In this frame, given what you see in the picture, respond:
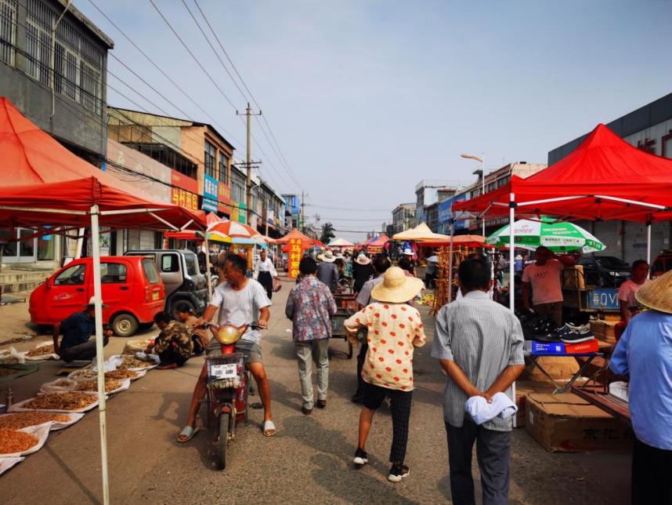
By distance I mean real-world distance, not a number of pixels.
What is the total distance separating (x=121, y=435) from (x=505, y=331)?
4.03m

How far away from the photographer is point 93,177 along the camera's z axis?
3.58 metres

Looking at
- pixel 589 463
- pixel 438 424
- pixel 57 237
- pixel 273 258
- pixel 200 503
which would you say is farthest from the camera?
pixel 273 258

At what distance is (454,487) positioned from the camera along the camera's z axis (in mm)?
2744

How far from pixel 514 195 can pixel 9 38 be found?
13.9m

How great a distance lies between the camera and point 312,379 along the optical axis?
21.4 feet

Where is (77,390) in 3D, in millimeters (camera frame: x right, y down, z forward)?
(-3485, 1850, 5836)

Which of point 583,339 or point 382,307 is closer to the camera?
point 382,307

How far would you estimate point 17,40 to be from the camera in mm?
12070

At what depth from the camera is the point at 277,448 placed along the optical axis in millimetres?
4223

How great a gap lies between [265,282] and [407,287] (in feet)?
33.0

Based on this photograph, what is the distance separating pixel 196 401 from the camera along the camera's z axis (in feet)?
14.5

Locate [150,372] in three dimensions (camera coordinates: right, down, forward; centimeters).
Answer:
(-300, 193, 702)

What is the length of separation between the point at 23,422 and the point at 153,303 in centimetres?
540

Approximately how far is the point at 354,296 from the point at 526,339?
4.57m

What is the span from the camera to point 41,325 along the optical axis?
10125 millimetres

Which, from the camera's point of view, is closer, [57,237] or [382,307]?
[382,307]

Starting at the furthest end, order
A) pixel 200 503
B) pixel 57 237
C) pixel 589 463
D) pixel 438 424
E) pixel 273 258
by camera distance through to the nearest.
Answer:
pixel 273 258 > pixel 57 237 > pixel 438 424 > pixel 589 463 > pixel 200 503

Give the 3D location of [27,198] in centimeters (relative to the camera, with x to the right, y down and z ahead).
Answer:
(-251, -44, 352)

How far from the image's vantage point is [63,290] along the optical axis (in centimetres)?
941

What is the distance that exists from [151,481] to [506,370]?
118 inches

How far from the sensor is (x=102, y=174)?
4.66 m

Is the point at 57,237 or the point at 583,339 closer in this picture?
the point at 583,339
